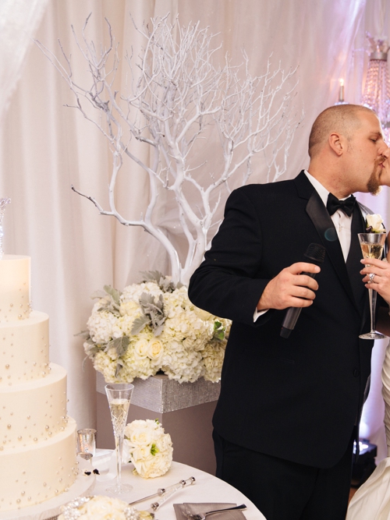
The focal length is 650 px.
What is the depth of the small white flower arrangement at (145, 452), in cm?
207.0
